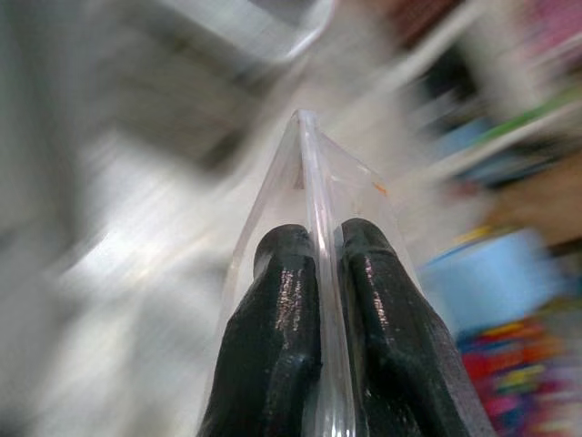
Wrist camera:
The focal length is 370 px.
Taking the surface at x=229, y=350 as the reference, the surface at x=116, y=146 is farther away by 72.4 cm.
Judging by eye, the surface at x=115, y=64 is 82.9 cm from the camera.
Looking through the camera, the surface at x=115, y=161 is about 77.6 cm away.
The distance from the surface at x=247, y=308 to the surface at x=115, y=161 is 80.7 cm.
The camera sees the surface at x=368, y=277 at a depth of 7.0 cm.
The camera sees the surface at x=225, y=149 at a depth of 89.2 cm.
From the lens, the surface at x=247, y=308 is about 6.6 cm away.
